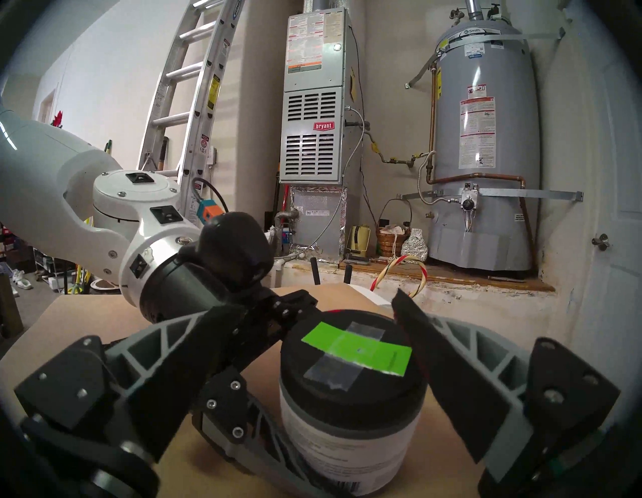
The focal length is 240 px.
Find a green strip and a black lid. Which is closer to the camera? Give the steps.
Green strip: at (384, 357), depth ~ 10.8 cm
Black lid: at (380, 400), depth ~ 8.5 cm
Depths: 8.5 < 10.8
Answer: black lid
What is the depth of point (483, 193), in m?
1.156
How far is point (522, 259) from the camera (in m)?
1.174
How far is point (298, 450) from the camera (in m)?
0.104
